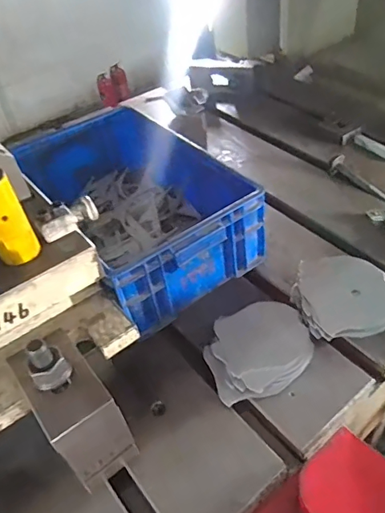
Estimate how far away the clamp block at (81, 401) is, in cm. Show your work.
Opposite edges: (30, 341), (115, 473)
Actual size: about 20.7 cm
Apparent size = sqrt((115 - 30)^2 + (473 - 341)^2) = 157 px
Focal length: about 450 px
Depth = focal length * actual size / apparent size = 450 * 20.7 / 157 = 59.3 cm
